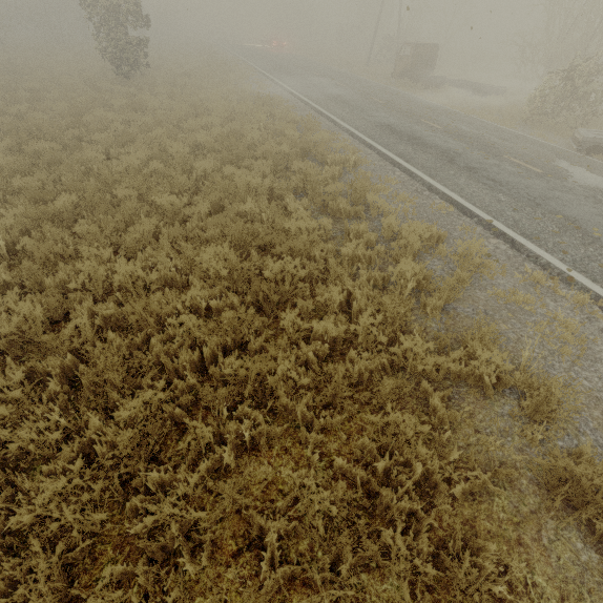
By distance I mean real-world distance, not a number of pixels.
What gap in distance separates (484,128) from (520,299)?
1186cm

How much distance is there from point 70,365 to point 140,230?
282cm

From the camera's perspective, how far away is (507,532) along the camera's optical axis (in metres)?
3.13

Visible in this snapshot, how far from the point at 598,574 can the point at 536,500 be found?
606 millimetres

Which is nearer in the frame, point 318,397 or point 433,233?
point 318,397

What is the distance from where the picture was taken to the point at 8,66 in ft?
63.6

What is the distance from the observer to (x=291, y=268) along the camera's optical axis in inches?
212

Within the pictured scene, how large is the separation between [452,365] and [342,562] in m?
2.23

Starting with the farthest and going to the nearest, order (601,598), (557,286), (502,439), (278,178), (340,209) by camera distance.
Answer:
(278,178), (340,209), (557,286), (502,439), (601,598)

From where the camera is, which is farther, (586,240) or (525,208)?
(525,208)

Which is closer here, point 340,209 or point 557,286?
point 557,286

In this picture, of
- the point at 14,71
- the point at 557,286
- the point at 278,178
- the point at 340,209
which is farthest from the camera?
the point at 14,71

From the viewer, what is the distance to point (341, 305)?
212 inches

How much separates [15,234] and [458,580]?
26.1 feet

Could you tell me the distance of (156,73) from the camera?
20.7 m

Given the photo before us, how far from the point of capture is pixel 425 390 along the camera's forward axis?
4.09 m

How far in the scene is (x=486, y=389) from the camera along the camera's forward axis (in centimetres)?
399

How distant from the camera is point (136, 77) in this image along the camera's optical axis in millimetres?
18757

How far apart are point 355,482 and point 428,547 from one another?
85cm

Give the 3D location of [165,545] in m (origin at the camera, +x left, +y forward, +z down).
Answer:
(1.12, 2.90, 2.02)

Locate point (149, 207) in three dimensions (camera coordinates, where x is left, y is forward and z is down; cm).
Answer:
(326, 732, -204)

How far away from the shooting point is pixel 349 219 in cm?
749
